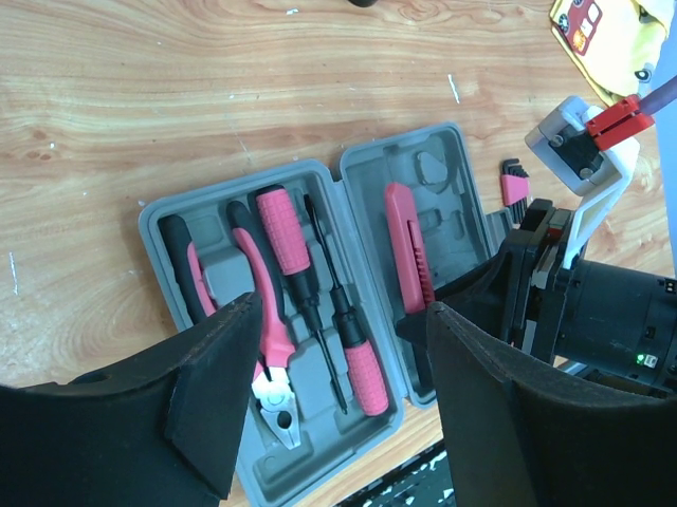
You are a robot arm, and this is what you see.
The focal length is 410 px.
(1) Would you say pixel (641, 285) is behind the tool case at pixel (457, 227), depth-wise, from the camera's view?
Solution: no
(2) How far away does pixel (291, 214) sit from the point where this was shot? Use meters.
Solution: 0.258 m
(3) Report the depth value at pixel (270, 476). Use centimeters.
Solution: 26.5 cm
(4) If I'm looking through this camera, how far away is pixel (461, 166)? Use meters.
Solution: 0.340 m
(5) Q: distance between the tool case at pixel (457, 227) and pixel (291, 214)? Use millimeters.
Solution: 159 mm
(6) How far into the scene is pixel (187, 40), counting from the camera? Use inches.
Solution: 9.9 in
